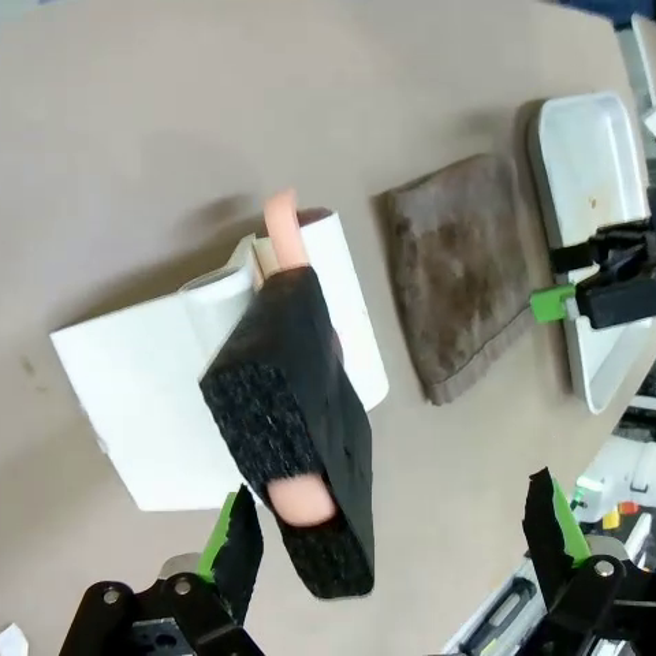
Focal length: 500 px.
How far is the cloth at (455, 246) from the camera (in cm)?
39.3
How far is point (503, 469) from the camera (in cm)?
46.2
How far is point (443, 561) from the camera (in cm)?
41.5
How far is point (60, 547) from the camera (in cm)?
20.8
